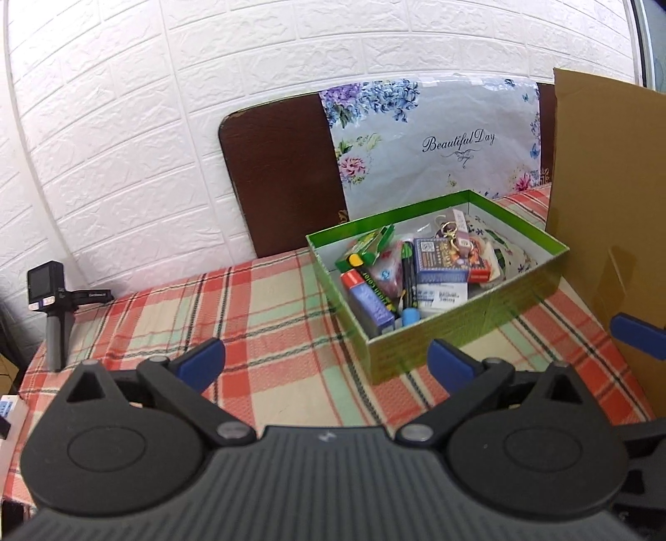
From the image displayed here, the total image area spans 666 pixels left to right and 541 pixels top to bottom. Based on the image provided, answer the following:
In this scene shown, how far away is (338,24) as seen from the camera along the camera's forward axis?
0.37 meters

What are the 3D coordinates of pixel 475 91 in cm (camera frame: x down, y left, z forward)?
(-31.7, -26.9, 44.6)

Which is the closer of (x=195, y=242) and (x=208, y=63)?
(x=208, y=63)

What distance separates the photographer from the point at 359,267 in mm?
345

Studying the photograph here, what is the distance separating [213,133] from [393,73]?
0.31 meters

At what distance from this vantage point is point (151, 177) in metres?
0.44

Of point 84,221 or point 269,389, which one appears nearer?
point 269,389

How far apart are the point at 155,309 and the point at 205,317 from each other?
109 mm

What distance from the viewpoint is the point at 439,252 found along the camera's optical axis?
0.34m

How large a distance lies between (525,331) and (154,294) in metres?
0.56

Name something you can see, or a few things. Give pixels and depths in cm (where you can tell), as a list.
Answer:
- desk (258, 333): 37.1 cm
- cardboard (604, 217)
- green box (470, 329): 28.2 cm
- keyring (452, 229)

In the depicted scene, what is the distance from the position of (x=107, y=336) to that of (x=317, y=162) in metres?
0.44

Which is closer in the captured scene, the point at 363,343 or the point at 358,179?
the point at 363,343

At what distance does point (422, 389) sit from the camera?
0.27 m

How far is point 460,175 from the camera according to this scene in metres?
0.53

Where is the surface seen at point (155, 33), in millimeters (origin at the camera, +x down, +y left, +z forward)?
(-356, 257, 316)

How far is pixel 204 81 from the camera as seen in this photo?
38.1cm

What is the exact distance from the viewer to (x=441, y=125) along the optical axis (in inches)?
18.46
